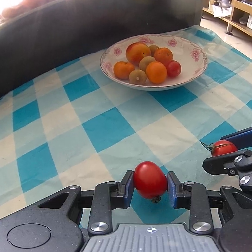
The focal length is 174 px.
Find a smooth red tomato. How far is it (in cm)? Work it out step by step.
Pixel: (150, 179)
Endpoints: (139, 163), (159, 196)
Span in the image = √((159 − 139)² + (196 − 163)²) = 39 px
Physical span ≈ 3.3 cm
Depth = focal length × physical span / span in the image = 174 × 3.3 / 39 = 14.7 cm
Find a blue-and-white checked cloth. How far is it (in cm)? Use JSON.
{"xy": [106, 127], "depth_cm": 22.7}
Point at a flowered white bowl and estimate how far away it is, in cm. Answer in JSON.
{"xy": [196, 76], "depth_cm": 23.4}
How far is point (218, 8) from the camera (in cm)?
104.5
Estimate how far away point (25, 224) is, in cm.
4.8
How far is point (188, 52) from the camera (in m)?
0.303
